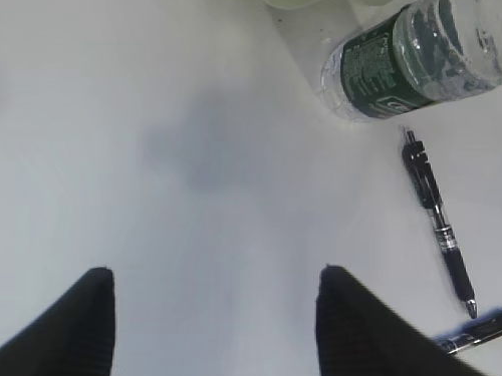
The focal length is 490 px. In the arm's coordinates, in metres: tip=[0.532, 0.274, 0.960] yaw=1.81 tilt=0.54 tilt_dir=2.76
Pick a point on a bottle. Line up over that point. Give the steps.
Bottle: at (456, 44)
Where the gripper would land: (111, 245)
Offset right in the picture ≈ 0.152 m
Offset up in the picture ≈ 0.104 m
Picture right, in the arm's axes = (cos(yaw), sin(yaw)) = (cos(1.81), sin(1.81)) = (-0.237, 0.972)
Picture up, in the arm's axes = (-sin(yaw), cos(yaw)) = (-0.972, -0.237)
Move = offset right * picture right + offset up * picture up = 0.152 * (-0.237, 0.972) + 0.104 * (-0.972, -0.237) = (-0.137, 0.123) m
Goal = tip + move = (0.532, 0.274) + (-0.137, 0.123) = (0.395, 0.397) m
Length of the move = sqrt((-0.137)^2 + 0.123^2) = 0.184 m
Lined up to begin with (within 0.02 m)? 0.184 >= 0.02, so no
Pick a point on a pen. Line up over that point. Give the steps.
Pen: at (416, 161)
Where the gripper would land: (111, 245)
Offset right in the picture ≈ 0.218 m
Offset up in the picture ≈ 0.056 m
Picture right, in the arm's axes = (cos(yaw), sin(yaw)) = (cos(1.81), sin(1.81)) = (-0.237, 0.972)
Picture up, in the arm's axes = (-sin(yaw), cos(yaw)) = (-0.972, -0.237)
Move = offset right * picture right + offset up * picture up = 0.218 * (-0.237, 0.972) + 0.056 * (-0.972, -0.237) = (-0.106, 0.199) m
Goal = tip + move = (0.532, 0.274) + (-0.106, 0.199) = (0.426, 0.473) m
Length of the move = sqrt((-0.106)^2 + 0.199^2) = 0.225 m
Lined up to begin with (within 0.02 m)? 0.225 >= 0.02, so no
